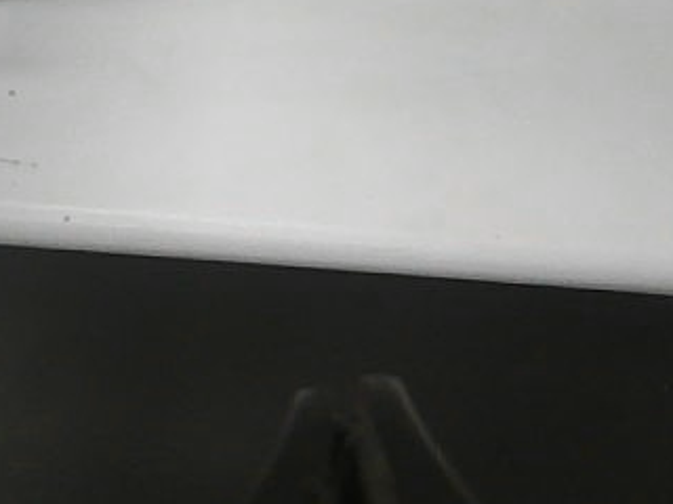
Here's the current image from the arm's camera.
Tell me if the spot at x=110, y=246 is nearer to the camera than 20 centimetres. (yes/no)
No.

How much distance separates the camera from the spot at x=181, y=22?
37.8 centimetres.

What's the depth to the spot at x=644, y=372?
103.1 centimetres.

Does the spot at x=148, y=196 lie farther from the camera than the spot at x=310, y=402? (yes/no)
Yes.

In this picture, how far from the camera is the spot at x=388, y=324?
104.6 centimetres.

